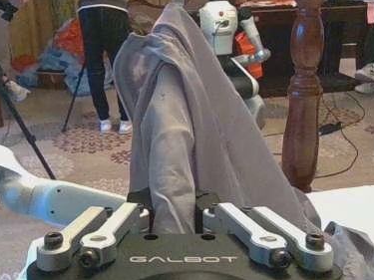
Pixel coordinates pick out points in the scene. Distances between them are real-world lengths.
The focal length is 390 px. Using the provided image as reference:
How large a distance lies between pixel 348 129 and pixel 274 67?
0.908m

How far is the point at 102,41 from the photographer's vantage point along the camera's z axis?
267.7cm

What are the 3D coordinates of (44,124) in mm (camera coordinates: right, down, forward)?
(-1142, -127, 3034)

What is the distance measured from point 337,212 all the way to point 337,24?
10.664 ft

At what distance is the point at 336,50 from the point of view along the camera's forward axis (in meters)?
3.839

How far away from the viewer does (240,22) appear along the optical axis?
2887 mm

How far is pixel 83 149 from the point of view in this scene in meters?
2.606

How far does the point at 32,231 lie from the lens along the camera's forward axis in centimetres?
182.2

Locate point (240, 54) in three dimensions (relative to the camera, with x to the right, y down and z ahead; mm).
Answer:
(415, -671, 3045)

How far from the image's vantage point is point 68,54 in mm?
3835

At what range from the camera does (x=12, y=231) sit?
181.4 centimetres

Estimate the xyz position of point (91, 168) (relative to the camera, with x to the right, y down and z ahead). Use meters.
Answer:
(-0.592, 0.171, 2.387)

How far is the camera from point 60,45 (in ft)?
12.825

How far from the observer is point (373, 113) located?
10.505 ft

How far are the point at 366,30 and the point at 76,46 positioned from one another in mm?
2782

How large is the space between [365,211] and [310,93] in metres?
0.317
